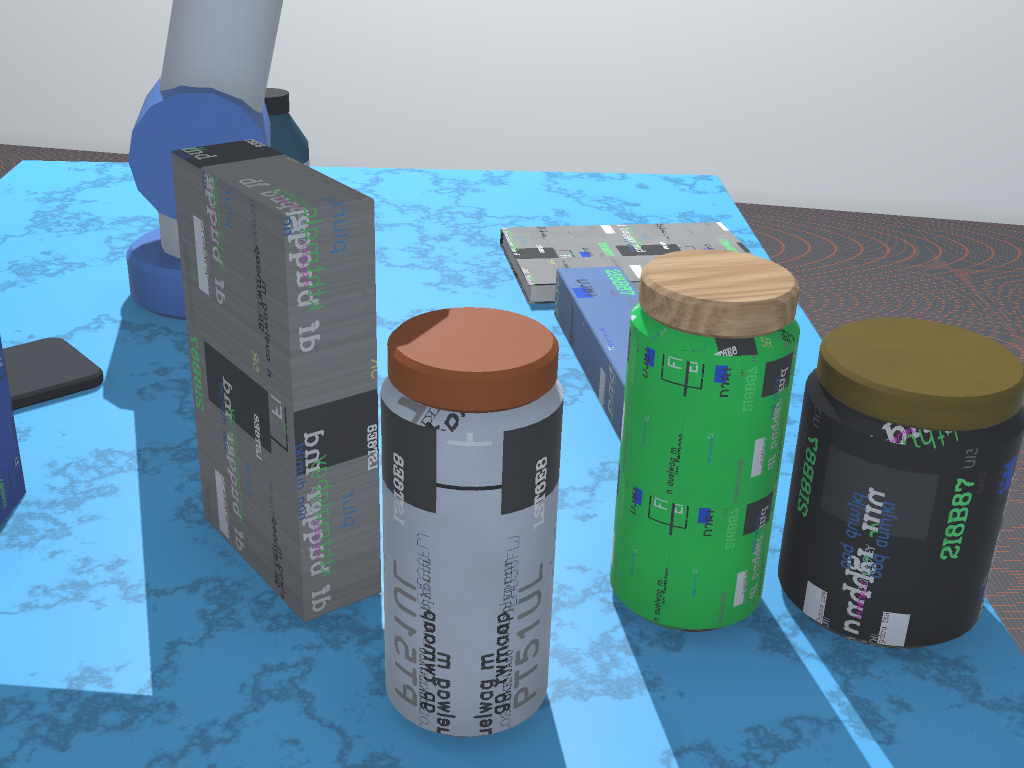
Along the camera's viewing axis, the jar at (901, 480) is 48.1 centimetres out.
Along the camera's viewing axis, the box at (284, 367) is 47.6 centimetres out.
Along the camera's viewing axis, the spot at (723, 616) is 51.9 centimetres out.
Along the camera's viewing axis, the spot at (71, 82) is 385.4 centimetres out.
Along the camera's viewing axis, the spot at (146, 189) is 77.3 centimetres out.
